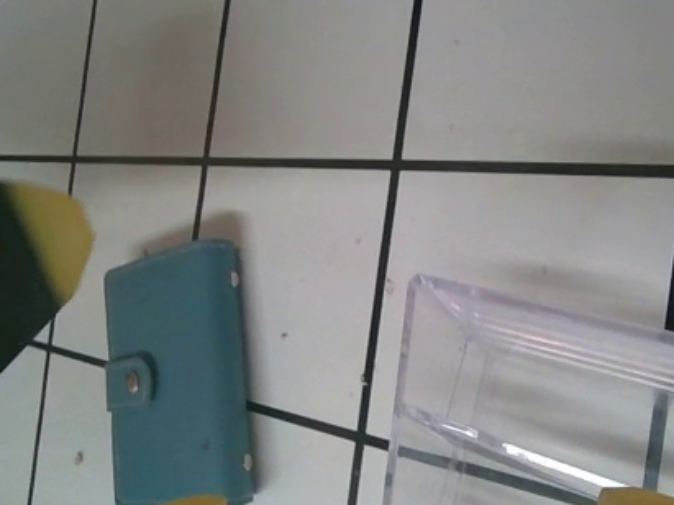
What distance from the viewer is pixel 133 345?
0.28m

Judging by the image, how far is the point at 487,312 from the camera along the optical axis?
0.21 m

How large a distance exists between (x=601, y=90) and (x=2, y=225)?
0.17 meters

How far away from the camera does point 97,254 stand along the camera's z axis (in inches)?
13.23

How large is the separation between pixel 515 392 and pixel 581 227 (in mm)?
56

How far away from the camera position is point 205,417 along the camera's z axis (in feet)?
0.83

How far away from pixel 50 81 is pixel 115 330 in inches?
6.56

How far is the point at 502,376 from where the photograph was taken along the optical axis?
204mm

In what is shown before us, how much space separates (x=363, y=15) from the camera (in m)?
0.25

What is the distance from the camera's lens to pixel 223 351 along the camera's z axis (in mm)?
256

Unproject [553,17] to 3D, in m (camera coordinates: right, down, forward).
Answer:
(0.070, -0.076, 0.208)

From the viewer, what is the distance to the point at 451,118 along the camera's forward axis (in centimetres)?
22.6

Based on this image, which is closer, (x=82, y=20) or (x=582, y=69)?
(x=582, y=69)

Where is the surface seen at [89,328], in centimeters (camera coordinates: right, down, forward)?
(-12.3, 3.9, 33.4)

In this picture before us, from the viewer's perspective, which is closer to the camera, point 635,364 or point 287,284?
point 635,364

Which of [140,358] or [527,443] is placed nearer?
[527,443]

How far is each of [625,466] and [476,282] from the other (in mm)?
73
